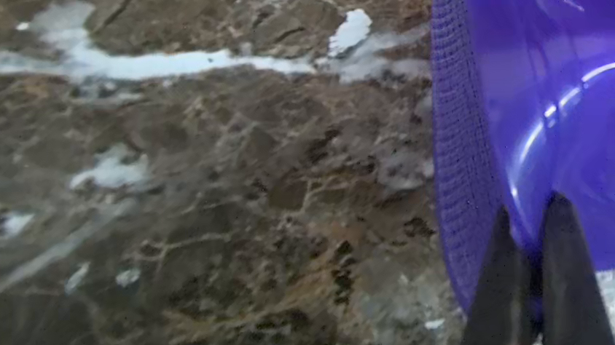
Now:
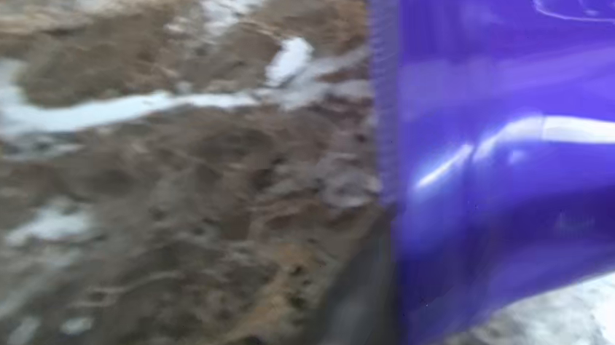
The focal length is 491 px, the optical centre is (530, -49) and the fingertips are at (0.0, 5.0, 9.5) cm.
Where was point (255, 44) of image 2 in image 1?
[317, 11]
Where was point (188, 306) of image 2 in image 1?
[236, 271]
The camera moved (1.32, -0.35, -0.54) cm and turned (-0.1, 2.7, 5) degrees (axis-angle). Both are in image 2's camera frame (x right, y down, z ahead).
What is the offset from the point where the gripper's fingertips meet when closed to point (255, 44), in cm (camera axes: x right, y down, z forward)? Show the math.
Match in image 1: (317, 11)
Lens distortion: small
Without the rotation = (317, 11) rotated by (0.1, -2.7, -5) degrees = (295, 31)
Parallax in x = 295 - 255 = 40 px
Pixels from centre = 295 - 530 = -235 px
Depth = (focal length · move right - pixels from centre · move ahead) / parallax = (491 · 1.32 - (-235) · (-0.54)) / 40 = (648.12 - 126.9) / 40 = 521.22 / 40 = 13.0 cm
Right of the camera ≈ -7.3 cm
Down from the camera ≈ 2.3 cm
Offset = (right, down, depth) - fingertips = (-7.3, 2.3, 13.0) - (0.0, 5.0, 9.5) = (-7.3, -2.7, 3.5) cm
Between the fingers? no
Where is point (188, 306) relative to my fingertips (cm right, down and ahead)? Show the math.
Match in image 1: (236, 271)
Lens distortion: small
Without the rotation = (236, 271) rotated by (0.1, -2.7, -5) degrees = (234, 305)
Parallax in x = 234 - 188 = 46 px
Pixels from centre = 234 - 530 = -296 px
Depth = (focal length · move right - pixels from centre · move ahead) / parallax = (491 · 1.32 - (-296) · (-0.54)) / 46 = (648.12 - 159.84) / 46 = 488.28 / 46 = 10.6 cm
Right of the camera ≈ -7.4 cm
Down from the camera ≈ 7.2 cm
Offset = (right, down, depth) - fingertips = (-7.4, 7.2, 10.6) - (0.0, 5.0, 9.5) = (-7.4, 2.2, 1.1) cm
Between the fingers? no
